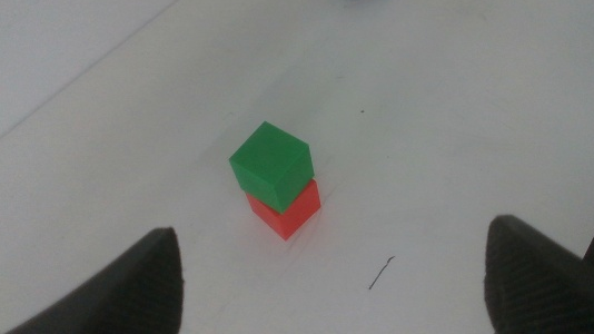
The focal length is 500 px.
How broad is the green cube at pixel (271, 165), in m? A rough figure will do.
I'd say 0.07 metres.

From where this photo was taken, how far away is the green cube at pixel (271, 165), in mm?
Approximately 420 millimetres.

